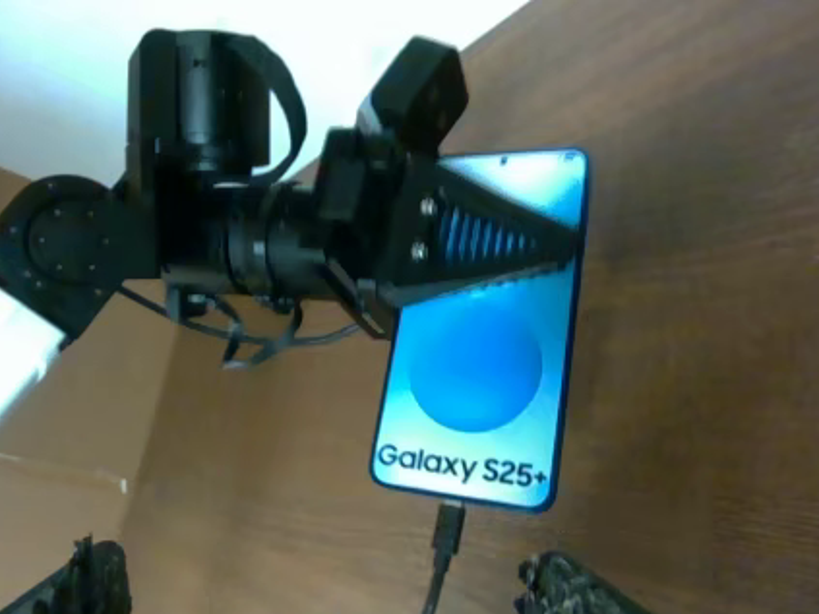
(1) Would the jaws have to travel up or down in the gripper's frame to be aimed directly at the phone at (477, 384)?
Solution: down
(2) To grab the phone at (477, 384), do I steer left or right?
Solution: right
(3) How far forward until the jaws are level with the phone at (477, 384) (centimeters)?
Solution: approx. 15.6 cm
